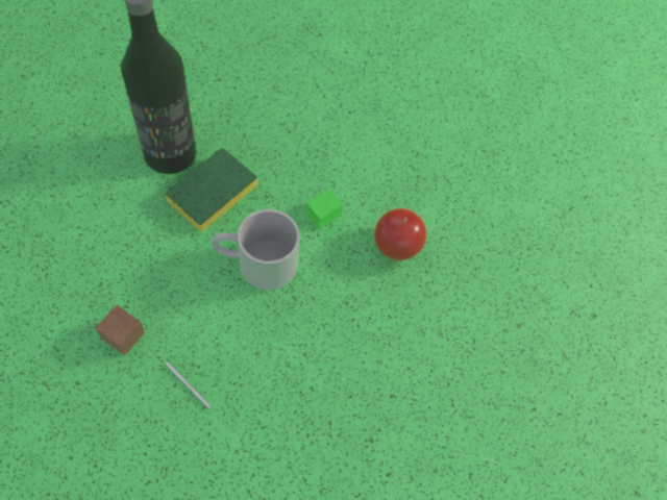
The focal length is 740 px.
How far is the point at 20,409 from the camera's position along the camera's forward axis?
34.86 inches

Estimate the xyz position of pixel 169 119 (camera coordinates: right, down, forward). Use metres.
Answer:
(-0.211, -0.168, 0.946)

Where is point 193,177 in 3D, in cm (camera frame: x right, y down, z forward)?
(-19.6, -10.1, 102.6)

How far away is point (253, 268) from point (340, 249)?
5.59 inches

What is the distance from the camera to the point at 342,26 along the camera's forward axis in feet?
3.968

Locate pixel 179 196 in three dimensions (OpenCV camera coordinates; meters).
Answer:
(-0.211, -0.074, 1.010)

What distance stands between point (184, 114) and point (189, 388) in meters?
0.354

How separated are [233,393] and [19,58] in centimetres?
62.9

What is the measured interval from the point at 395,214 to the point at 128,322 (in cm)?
36.9

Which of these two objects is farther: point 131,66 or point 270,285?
point 270,285

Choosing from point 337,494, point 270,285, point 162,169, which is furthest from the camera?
point 162,169

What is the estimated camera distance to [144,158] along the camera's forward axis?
105.7cm

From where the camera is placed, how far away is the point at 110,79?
3.683 ft

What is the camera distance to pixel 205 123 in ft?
3.606

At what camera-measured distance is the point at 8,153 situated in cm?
104.8

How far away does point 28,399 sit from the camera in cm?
89.2

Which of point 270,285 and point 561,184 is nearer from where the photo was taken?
point 270,285

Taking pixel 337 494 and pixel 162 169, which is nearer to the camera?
pixel 337 494

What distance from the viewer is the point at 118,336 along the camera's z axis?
2.940 feet

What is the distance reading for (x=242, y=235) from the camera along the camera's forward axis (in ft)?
3.114

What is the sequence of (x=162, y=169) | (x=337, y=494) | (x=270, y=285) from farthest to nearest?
(x=162, y=169)
(x=270, y=285)
(x=337, y=494)

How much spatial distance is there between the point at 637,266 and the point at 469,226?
244 millimetres

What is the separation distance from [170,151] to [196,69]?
0.203 metres
